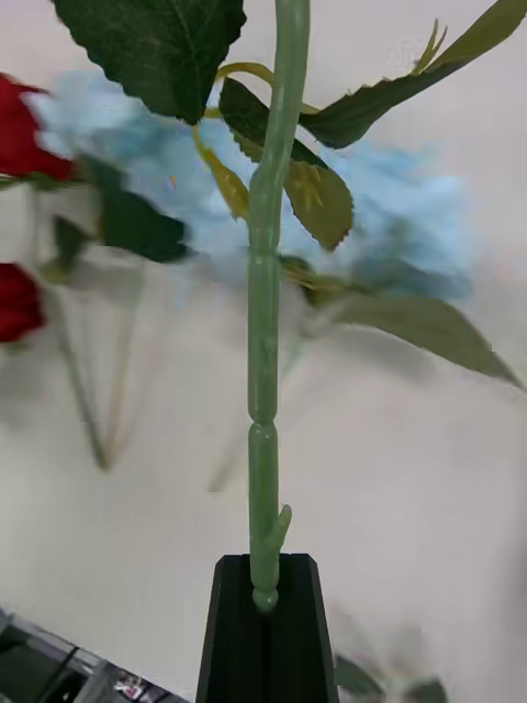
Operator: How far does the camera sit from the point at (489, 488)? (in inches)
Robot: Close to 11.6 inches.
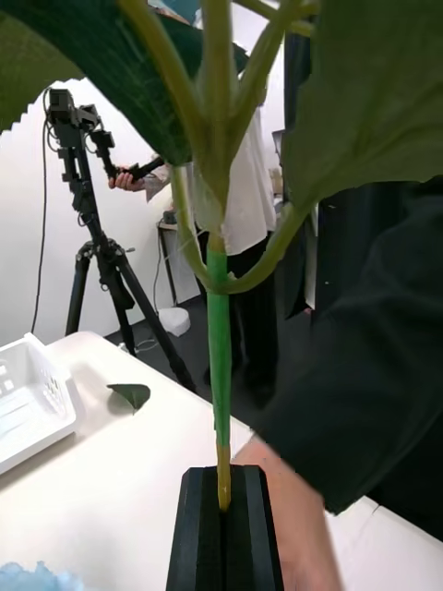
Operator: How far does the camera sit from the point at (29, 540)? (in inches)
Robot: Close to 19.3 inches.
